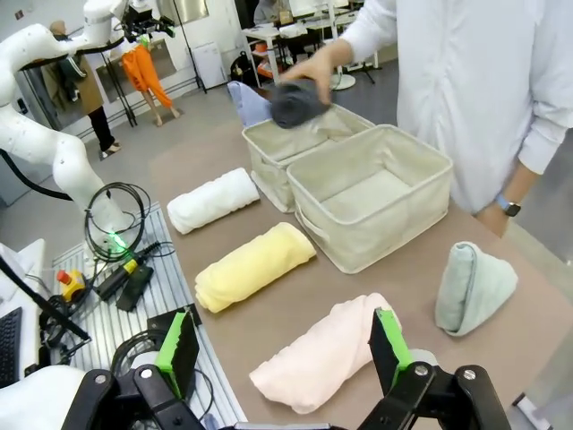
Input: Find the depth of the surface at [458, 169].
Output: roughly 655 millimeters
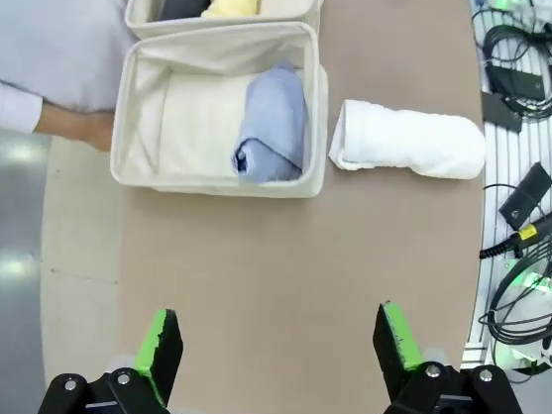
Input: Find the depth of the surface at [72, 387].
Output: roughly 85 millimeters
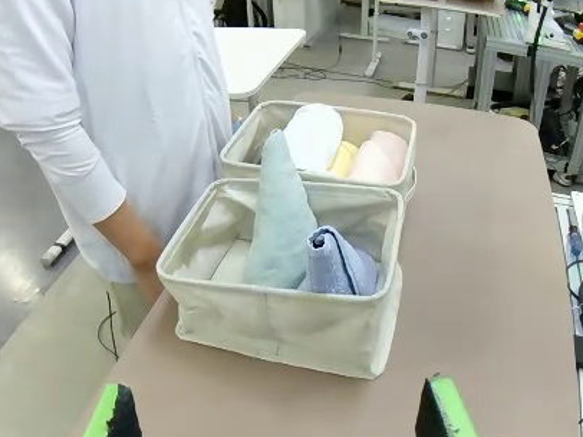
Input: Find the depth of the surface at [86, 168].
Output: roughly 678 millimeters
